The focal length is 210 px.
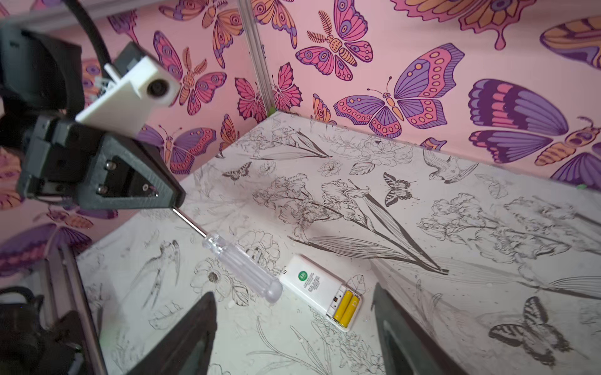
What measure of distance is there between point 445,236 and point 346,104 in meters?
0.432

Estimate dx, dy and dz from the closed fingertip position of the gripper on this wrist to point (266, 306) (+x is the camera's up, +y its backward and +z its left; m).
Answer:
(-0.142, -0.256, 0.047)

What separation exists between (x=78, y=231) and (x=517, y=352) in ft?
2.883

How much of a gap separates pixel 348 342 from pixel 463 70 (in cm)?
51.6

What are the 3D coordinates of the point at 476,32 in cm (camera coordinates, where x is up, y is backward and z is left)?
(25.7, -38.6, -33.1)

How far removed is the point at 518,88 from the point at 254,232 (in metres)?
0.569

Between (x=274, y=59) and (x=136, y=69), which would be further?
(x=274, y=59)

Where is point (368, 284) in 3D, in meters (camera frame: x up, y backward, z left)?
(-0.155, -0.344, -0.120)

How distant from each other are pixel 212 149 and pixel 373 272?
2.063ft

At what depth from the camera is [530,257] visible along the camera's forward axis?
12.81 inches

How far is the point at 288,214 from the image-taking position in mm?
469

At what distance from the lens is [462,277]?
0.324 meters

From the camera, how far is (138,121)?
0.701ft

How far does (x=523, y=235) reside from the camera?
0.349m

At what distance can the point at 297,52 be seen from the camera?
657 millimetres

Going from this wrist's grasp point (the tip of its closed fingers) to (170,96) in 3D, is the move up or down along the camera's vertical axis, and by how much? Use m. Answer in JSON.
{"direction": "up", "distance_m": 0.134}

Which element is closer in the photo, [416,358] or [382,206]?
[416,358]

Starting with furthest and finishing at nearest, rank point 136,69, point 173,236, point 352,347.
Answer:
point 173,236 > point 352,347 > point 136,69

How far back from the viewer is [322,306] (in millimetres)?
317

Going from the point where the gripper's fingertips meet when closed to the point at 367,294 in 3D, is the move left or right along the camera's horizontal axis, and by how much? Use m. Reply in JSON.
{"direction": "right", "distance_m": 0.116}

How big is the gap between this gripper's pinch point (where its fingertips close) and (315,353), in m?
0.267

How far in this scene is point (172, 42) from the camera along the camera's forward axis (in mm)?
562

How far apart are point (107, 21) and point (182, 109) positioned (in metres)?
0.224

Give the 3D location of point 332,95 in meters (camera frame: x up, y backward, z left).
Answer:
(0.254, -0.663, -0.116)

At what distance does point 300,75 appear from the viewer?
2.297ft

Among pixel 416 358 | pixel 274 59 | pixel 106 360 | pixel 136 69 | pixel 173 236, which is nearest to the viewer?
pixel 416 358

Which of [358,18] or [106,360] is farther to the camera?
[358,18]
